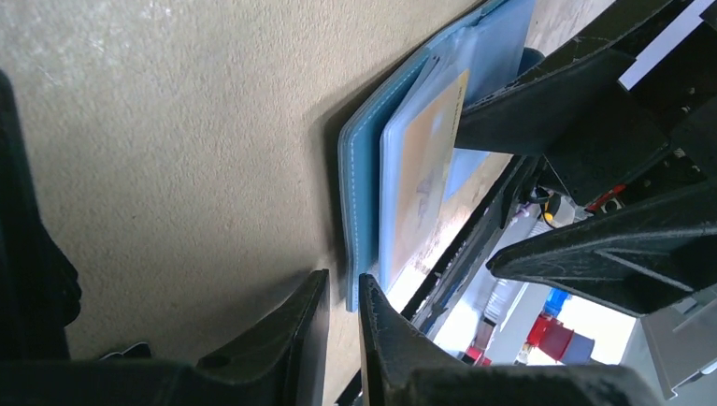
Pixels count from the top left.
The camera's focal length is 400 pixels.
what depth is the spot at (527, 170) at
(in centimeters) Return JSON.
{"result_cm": 43.0}

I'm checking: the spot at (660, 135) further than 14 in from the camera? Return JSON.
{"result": false}

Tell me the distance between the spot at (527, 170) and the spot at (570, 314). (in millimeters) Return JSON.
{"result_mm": 2709}

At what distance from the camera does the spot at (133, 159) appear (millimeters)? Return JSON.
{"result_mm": 76}

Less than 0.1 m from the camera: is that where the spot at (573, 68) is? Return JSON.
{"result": false}

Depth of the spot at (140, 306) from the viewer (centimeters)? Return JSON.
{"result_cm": 9.2}

